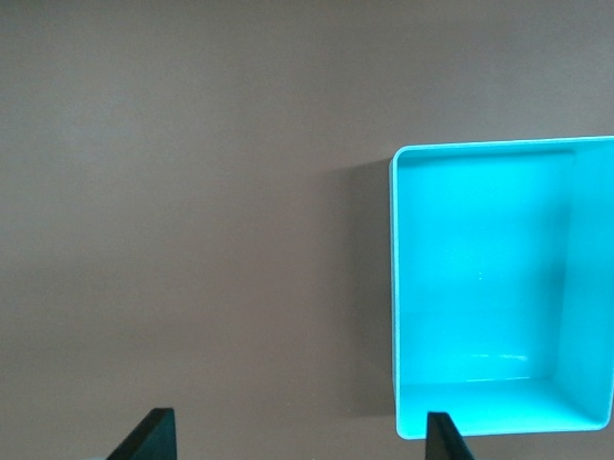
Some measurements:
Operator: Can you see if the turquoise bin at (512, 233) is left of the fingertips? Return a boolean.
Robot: False
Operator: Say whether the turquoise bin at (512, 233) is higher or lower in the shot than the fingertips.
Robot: Higher
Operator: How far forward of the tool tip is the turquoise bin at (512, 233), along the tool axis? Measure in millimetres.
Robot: 367 millimetres
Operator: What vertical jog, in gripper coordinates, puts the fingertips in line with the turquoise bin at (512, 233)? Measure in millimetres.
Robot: Up by 57 millimetres
